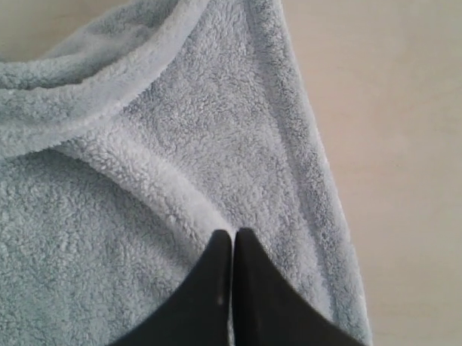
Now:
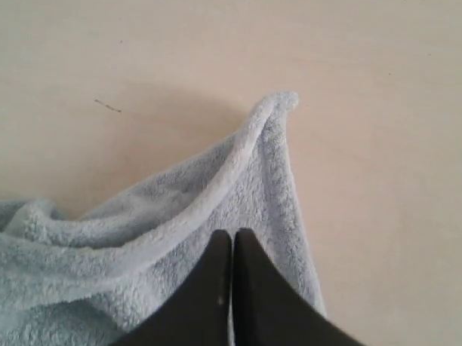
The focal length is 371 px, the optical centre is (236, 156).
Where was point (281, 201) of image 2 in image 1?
[267, 30]
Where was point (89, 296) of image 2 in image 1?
[58, 144]
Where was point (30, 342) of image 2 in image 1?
[9, 197]
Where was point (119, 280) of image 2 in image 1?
[88, 124]
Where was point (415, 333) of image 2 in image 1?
[418, 156]
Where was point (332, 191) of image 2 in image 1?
[327, 13]
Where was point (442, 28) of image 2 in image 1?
out of view
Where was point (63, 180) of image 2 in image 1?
[7, 27]
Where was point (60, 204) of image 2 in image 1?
[10, 55]
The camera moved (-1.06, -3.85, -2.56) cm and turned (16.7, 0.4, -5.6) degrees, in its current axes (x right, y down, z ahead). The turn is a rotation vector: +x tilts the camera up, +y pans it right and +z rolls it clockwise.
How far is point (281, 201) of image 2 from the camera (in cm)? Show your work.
In image 1: (267, 30)
Lens distortion: small
With the camera's turn undone = (267, 30) rotated by (-16.7, -0.4, 5.6) degrees = (269, 146)
Disparity in y = 146 − 201 = -55 px
Pixels from centre = 146 − 156 = -10 px
Depth = (focal length × move down − pixels from centre × move ahead) ÷ disparity = (371 × (-3.85) − (-10) × (-2.56)) ÷ (-55) = (-1428.35 − 25.6) ÷ (-55) = -1453.95 ÷ (-55) = 26.4 cm
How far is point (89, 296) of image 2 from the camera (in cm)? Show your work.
In image 1: (58, 144)
Lens distortion: small
With the camera's turn undone = (58, 144) rotated by (-16.7, -0.4, 5.6) degrees = (47, 236)
Disparity in y = 236 − 296 = -60 px
Pixels from centre = 236 − 156 = 80 px
Depth = (focal length × move down − pixels from centre × move ahead) ÷ disparity = (371 × (-3.85) − 80 × (-2.56)) ÷ (-60) = (-1428.35 − (-204.8)) ÷ (-60) = -1223.55 ÷ (-60) = 20.4 cm
